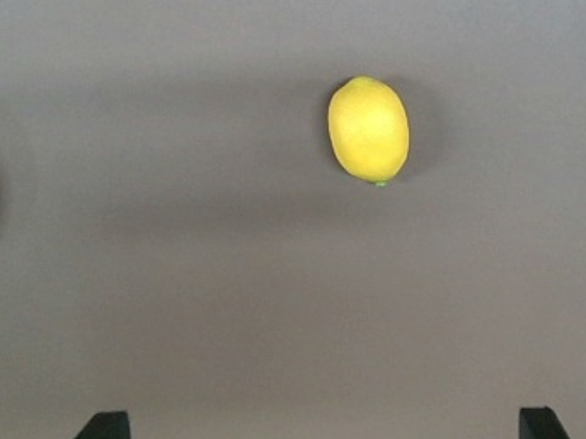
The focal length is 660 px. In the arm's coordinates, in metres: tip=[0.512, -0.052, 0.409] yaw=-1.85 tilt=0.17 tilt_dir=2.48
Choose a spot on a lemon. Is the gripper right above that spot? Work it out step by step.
Lemon: pixel (368, 119)
Where the gripper would land: (380, 129)
Gap right in the image ≈ -0.009 m
Gap up in the image ≈ 0.007 m
Image right, in the arm's axes = (cos(yaw), sin(yaw)) = (cos(-1.85), sin(-1.85)) = (-0.276, -0.961)
Image up, in the arm's axes = (-sin(yaw), cos(yaw)) = (0.961, -0.276)
Move = gap right × image right + gap up × image up = -0.009 × (-0.276, -0.961) + 0.007 × (0.961, -0.276) = (0.009, 0.007) m
Target = tip + move = (0.512, -0.052) + (0.009, 0.007) = (0.521, -0.045) m
Distance to move = √(0.009² + 0.007²) = 0.011 m
Lined up (within 0.02 m)? 0.011 < 0.02, so yes
